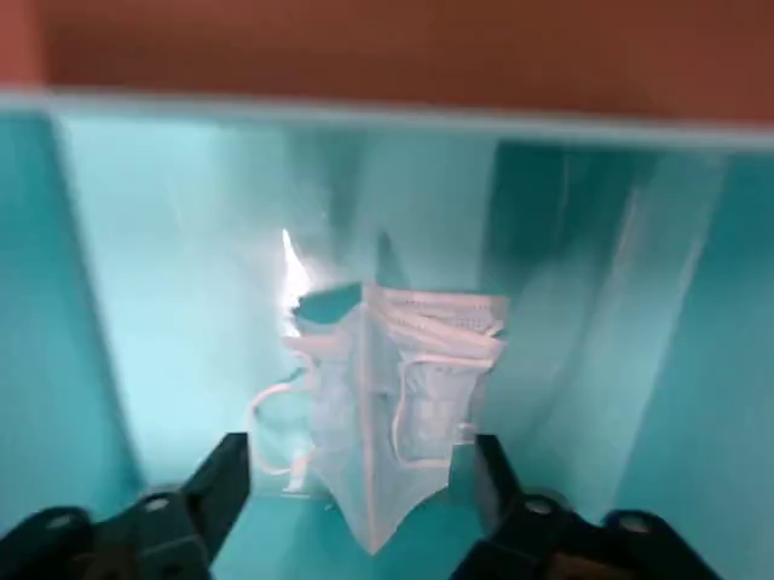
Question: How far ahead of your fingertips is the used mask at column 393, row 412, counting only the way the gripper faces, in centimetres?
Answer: 9.2 centimetres

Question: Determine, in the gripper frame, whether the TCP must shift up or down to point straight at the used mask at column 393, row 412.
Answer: down

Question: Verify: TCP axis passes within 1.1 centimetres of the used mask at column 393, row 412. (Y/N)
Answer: N

